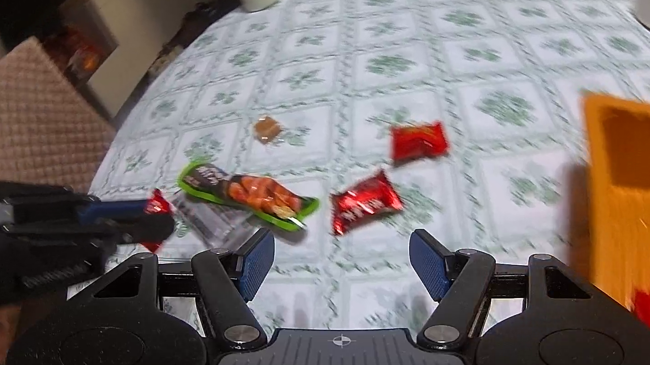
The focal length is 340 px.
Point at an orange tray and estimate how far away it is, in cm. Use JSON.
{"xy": [629, 234], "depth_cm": 17.2}
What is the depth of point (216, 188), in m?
0.254
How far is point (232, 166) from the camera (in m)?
0.315
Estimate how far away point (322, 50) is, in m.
0.412
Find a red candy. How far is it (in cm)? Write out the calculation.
Pixel: (373, 197)
Edge pixels: (332, 219), (393, 188)
Size in pixels = √((393 − 332)² + (219 − 188)²) = 68 px
Actual size ≈ 4.9 cm
Depth = focal length × actual size ÷ size in pixels = 340 × 4.9 ÷ 68 = 24.5 cm
